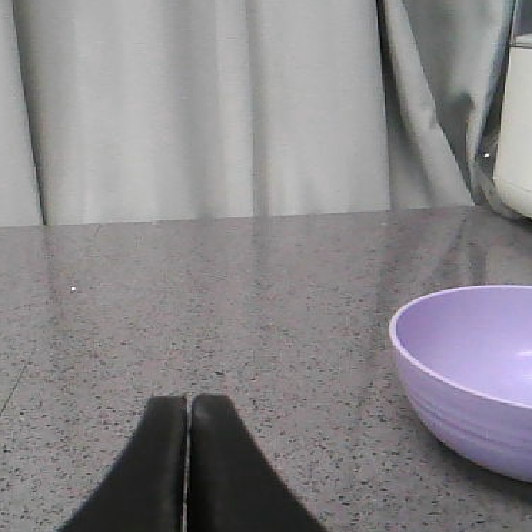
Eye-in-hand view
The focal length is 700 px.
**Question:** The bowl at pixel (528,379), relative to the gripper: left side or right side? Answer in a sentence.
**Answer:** In this image, the bowl at pixel (528,379) sits on the gripper's right.

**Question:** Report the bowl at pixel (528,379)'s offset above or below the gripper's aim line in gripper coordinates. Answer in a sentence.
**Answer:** The up/down move of the end effector in its own frame that lines it up with the bowl at pixel (528,379) is 4.4 in down.

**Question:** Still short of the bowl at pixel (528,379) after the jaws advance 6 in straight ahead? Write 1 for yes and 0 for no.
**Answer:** 1

